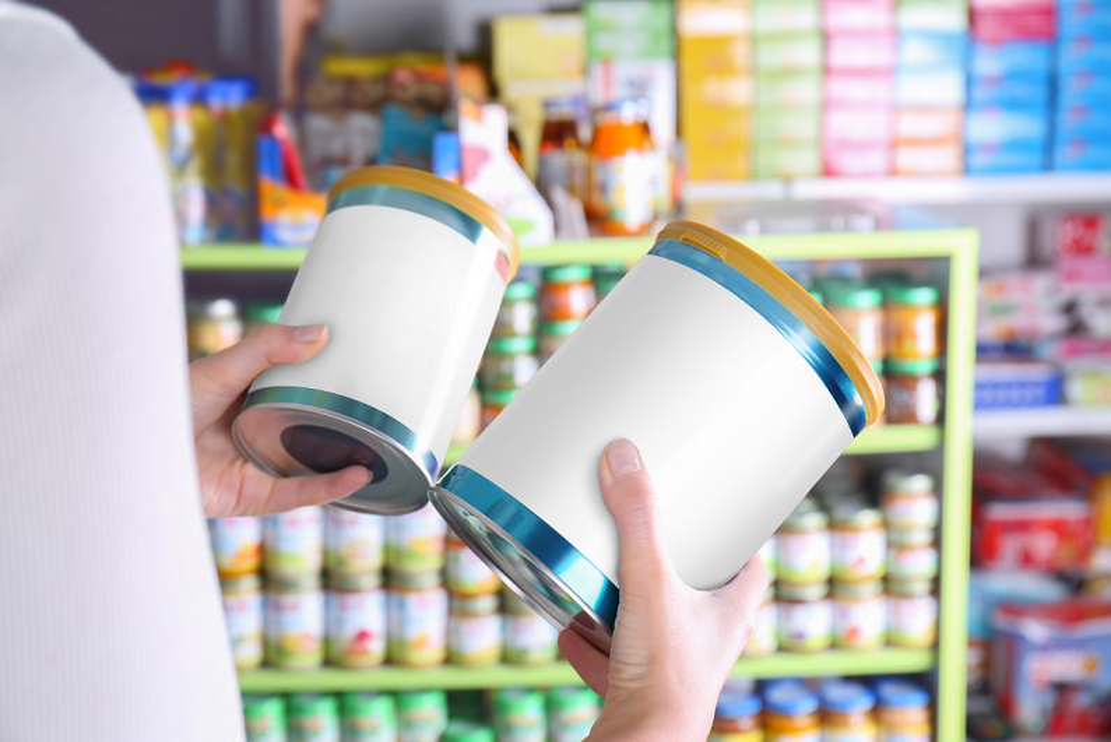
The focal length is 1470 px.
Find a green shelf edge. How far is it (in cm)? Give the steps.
Pixel: (569, 677)
Edges: (239, 682), (932, 660)
Apparent span = √((932 - 239)² + (682 - 660)²) = 693 px
True span ≈ 57.9 cm
Distance = focal length × true span / apparent span = 1470 × 57.9 / 693 = 122.8 cm
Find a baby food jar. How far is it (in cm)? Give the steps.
Pixel: (355, 619)
Edges: (354, 575), (357, 667)
Apparent span = √((357 - 354)² + (667 - 575)²) = 92 px
True span ≈ 7.6 cm
Distance = focal length × true span / apparent span = 1470 × 7.6 / 92 = 121.4 cm
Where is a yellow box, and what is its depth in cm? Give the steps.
Pixel: (540, 46)
Edges: (494, 49), (586, 44)
Apparent span = √((586 - 494)² + (49 - 44)²) = 92 px
True span ≈ 8.6 cm
Distance = focal length × true span / apparent span = 1470 × 8.6 / 92 = 137.4 cm
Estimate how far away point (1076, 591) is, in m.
1.496
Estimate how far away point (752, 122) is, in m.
1.405
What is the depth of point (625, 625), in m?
0.739
